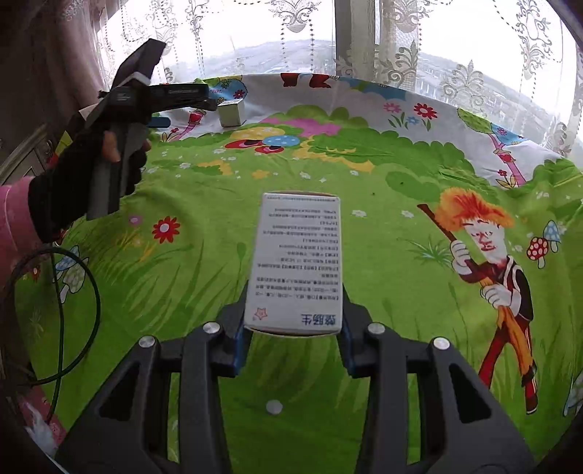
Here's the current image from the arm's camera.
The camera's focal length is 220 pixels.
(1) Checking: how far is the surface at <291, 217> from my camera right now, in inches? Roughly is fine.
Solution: The depth is 4 in.
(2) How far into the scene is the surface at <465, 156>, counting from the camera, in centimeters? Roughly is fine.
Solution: 27 cm, roughly.
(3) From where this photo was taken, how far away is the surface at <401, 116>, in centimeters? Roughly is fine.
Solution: That's 32 cm.
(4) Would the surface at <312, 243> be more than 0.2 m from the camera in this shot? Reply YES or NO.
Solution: NO
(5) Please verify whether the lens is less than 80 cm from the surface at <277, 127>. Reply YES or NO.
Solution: YES
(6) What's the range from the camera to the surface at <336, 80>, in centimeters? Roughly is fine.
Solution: 35 cm from the camera.
